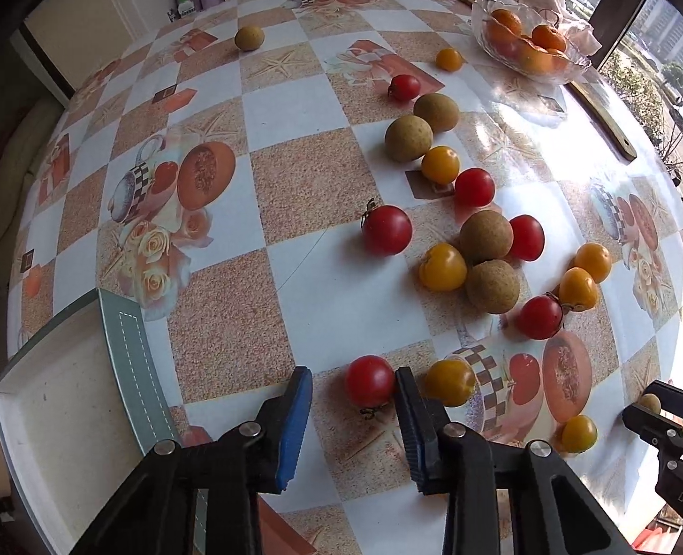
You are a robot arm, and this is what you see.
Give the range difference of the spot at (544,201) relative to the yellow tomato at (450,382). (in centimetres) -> ~3.9 centimeters
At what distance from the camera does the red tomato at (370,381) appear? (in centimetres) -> ~10.4 centimeters
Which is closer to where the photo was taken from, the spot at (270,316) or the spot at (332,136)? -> the spot at (270,316)
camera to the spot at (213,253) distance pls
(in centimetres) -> ~14.0 centimeters
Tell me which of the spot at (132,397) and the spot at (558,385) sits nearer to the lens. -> the spot at (132,397)
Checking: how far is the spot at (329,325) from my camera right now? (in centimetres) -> ~12.8 centimeters
